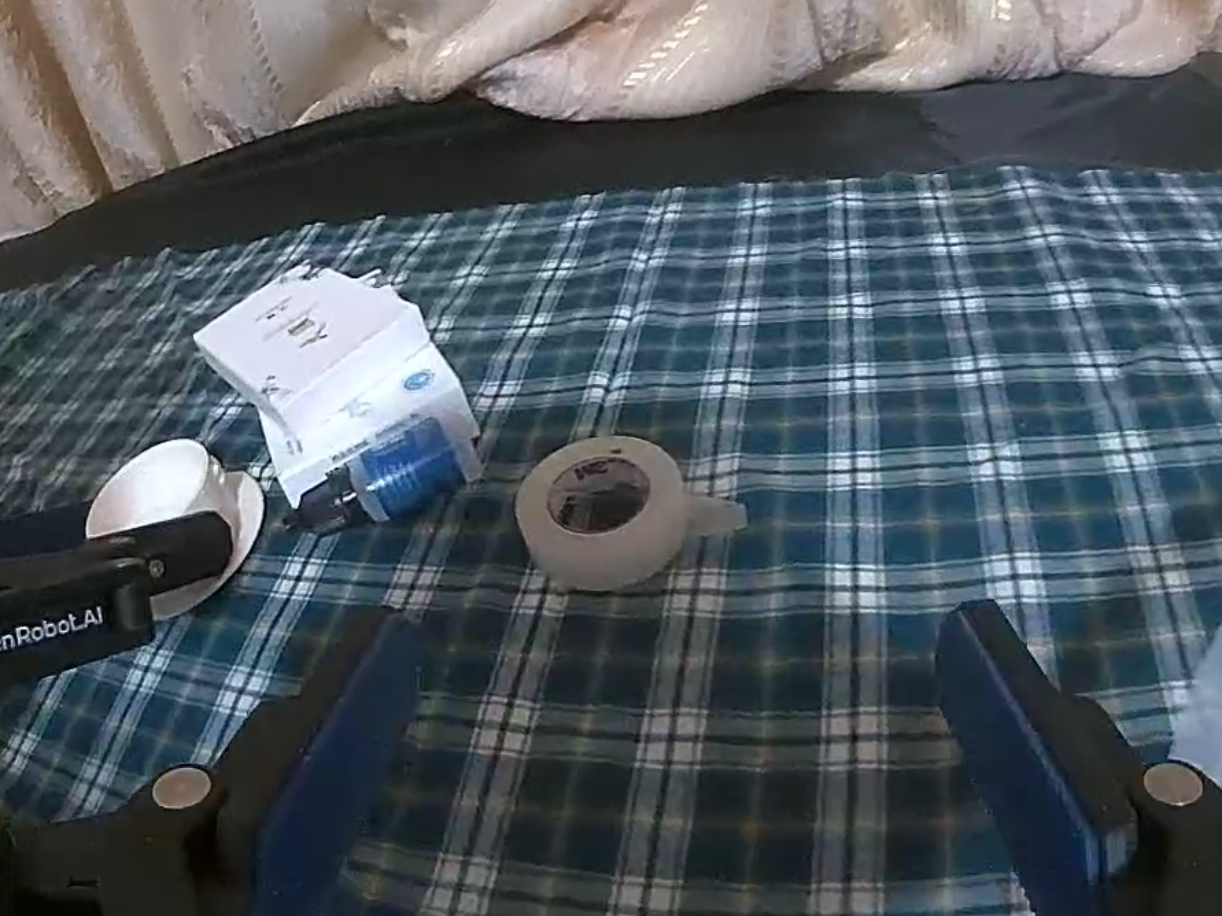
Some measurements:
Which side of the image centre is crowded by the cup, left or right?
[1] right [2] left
2

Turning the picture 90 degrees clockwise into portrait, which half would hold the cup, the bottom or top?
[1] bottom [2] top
2

